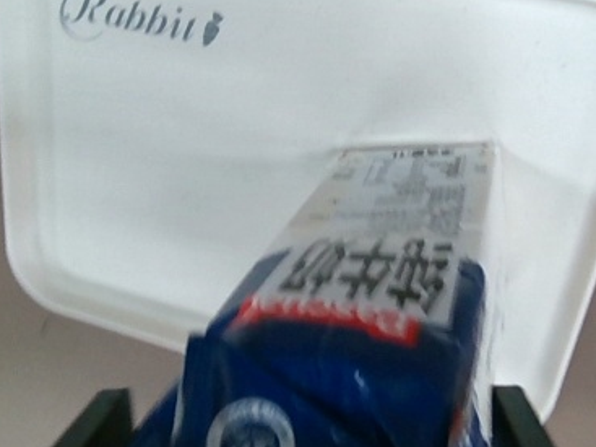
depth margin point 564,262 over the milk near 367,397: 5.9 in
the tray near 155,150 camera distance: 12.7 in
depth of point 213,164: 12.4 in
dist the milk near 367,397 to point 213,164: 8.1 in
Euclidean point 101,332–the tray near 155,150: 5.2 in
